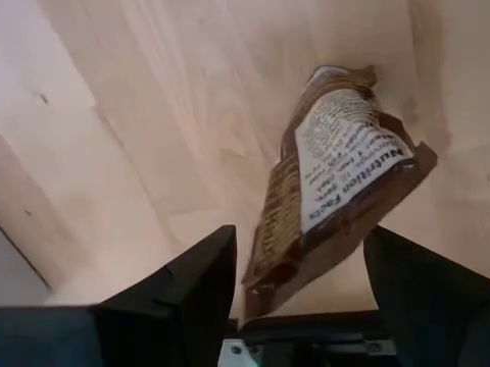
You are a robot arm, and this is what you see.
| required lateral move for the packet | right |
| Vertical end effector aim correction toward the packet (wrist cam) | up |
